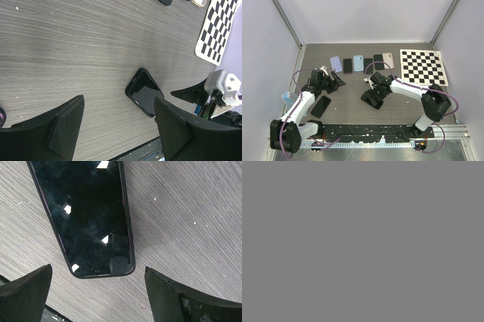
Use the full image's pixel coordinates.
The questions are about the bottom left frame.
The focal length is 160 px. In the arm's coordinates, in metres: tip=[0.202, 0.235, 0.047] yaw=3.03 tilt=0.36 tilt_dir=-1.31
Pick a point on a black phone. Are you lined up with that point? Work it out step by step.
Black phone: pixel (85, 217)
Spot straight below the gripper: (100, 255)
Offset right in the image ≈ -0.014 m
Offset up in the image ≈ 0.042 m
Image right, in the arm's axes = (cos(yaw), sin(yaw)) = (cos(3.03), sin(3.03)) = (-0.994, 0.111)
Image up, in the arm's axes = (-sin(yaw), cos(yaw)) = (-0.111, -0.994)
Move = offset right × image right + offset up × image up = -0.014 × (-0.994, 0.111) + 0.042 × (-0.111, -0.994) = (0.009, -0.043) m
New position = tip + move = (0.202, 0.235) + (0.009, -0.043) = (0.211, 0.192) m
Distance to move = √(0.009² + (-0.043)²) = 0.044 m
Lined up (within 0.02 m)? 0.044 ≥ 0.02, so no
